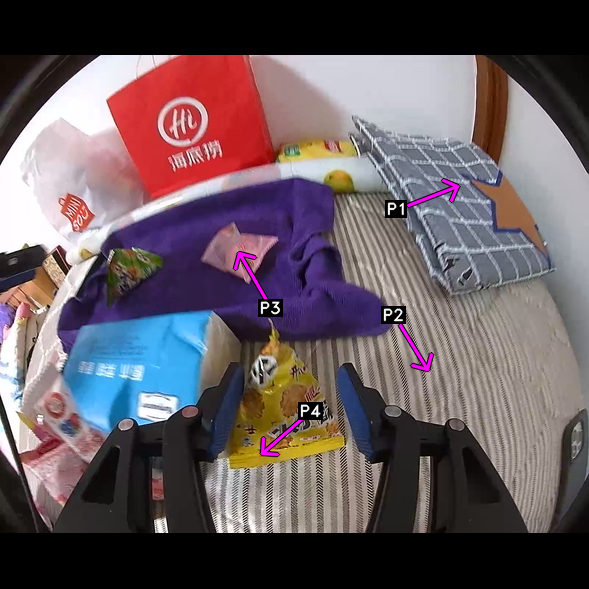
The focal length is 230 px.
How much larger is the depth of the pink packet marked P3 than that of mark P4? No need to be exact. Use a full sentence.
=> The difference in camera distance, the pink packet marked P3 minus mark P4, is 10 centimeters.
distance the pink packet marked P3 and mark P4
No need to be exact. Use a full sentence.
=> The vector from the pink packet marked P3 to mark P4 has a length of 17 centimeters.
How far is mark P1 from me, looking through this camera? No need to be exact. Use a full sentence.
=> From where the picture was taken, mark P1 is about 22 centimeters away.
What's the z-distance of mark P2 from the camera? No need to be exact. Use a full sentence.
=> The distance from the camera to mark P2 is 14 centimeters.
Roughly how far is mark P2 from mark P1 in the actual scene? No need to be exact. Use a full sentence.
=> distance from mark P2 to mark P1 is roughly 26 centimeters
